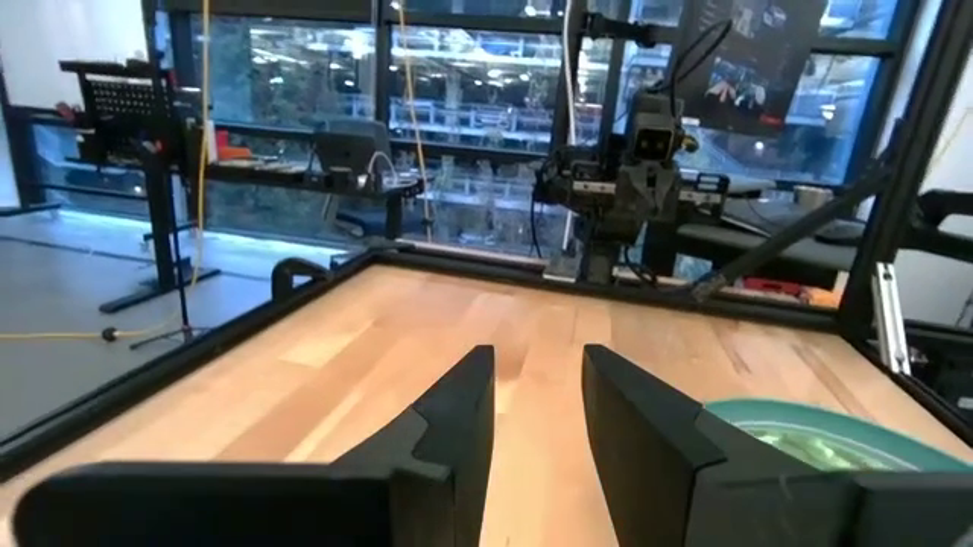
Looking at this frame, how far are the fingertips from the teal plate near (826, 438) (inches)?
14.7 inches.
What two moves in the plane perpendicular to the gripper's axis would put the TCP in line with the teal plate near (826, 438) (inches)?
9.7 inches right, 7.3 inches down.
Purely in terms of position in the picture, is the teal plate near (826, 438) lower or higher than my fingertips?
Lower.
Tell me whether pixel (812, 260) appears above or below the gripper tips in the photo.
Above.
